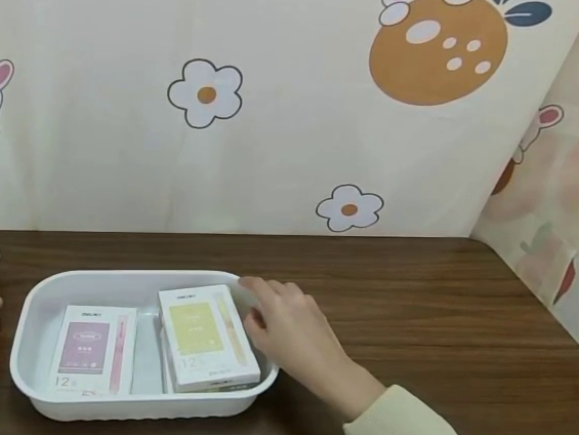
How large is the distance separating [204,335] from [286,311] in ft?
0.290

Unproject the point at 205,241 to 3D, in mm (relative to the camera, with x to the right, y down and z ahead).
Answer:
(-119, 39, 684)

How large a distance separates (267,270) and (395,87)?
0.293 m

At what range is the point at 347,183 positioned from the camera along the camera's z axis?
67.7cm

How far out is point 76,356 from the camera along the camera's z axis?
1.431 ft

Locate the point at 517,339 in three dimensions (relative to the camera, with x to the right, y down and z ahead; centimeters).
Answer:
(25.9, 15.8, 64.1)

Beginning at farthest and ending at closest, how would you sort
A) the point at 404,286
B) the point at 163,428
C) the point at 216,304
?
the point at 404,286 → the point at 216,304 → the point at 163,428

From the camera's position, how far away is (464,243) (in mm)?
801

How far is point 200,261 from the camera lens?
629 mm

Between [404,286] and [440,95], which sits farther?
[404,286]

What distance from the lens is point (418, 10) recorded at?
1.762ft

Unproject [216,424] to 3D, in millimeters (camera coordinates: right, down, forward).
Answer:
(-68, 216, 449)

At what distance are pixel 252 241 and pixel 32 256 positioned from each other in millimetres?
308

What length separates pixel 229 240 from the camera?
2.283 feet

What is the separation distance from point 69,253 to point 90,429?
261 mm

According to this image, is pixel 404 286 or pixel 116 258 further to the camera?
pixel 404 286

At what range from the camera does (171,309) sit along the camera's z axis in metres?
0.481

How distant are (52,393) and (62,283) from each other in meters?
0.124

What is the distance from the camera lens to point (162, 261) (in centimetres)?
60.6

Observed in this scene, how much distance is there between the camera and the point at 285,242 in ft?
2.346

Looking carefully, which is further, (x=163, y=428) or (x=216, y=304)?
(x=216, y=304)

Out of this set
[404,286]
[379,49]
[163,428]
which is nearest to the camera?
[163,428]

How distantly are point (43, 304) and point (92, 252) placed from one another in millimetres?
151
